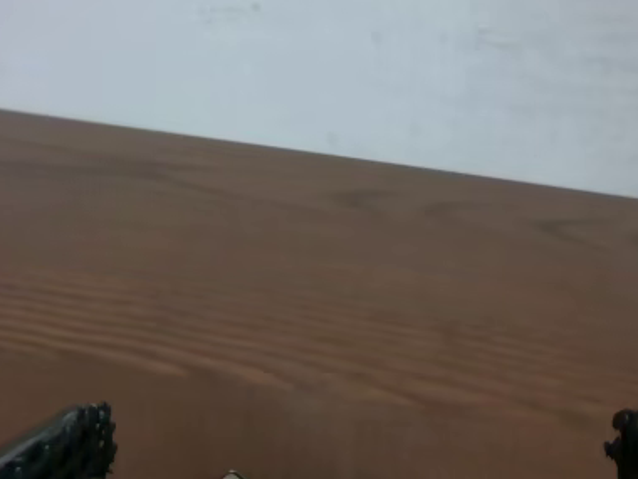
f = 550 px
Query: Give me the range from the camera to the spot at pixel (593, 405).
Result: Approximately 32 cm.
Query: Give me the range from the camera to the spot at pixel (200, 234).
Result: Approximately 46 cm.
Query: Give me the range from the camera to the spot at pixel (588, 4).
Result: Approximately 51 cm.
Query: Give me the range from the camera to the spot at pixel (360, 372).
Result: Approximately 34 cm.
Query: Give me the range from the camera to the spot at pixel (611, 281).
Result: Approximately 44 cm.
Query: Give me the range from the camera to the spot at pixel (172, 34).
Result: Approximately 58 cm.
